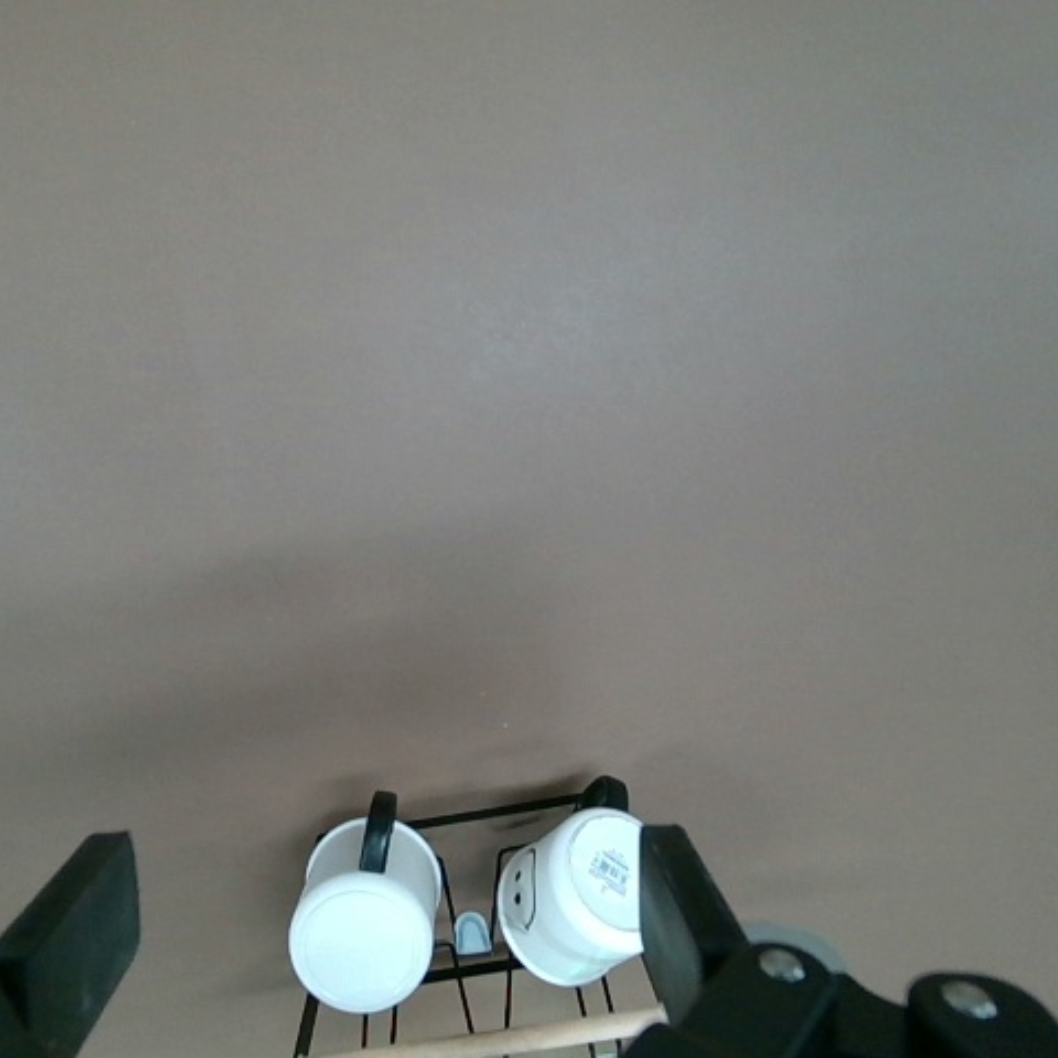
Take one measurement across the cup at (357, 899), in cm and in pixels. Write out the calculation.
Physical span ≈ 8.4 cm
Edge pixels: (304, 884), (433, 922)
Span in the image = √((433 - 304)² + (922 - 884)²) = 134 px
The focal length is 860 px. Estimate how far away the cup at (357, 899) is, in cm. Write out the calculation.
Distance from the camera = focal length × physical span / span in the image = 860 × 8.4 / 134 = 53.9 cm
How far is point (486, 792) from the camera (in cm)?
65.8
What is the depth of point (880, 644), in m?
0.64
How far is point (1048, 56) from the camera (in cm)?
58.0
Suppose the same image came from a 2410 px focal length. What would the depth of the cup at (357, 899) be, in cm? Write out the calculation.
Distance from the camera = focal length × physical span / span in the image = 2410 × 8.4 / 134 = 151.1 cm
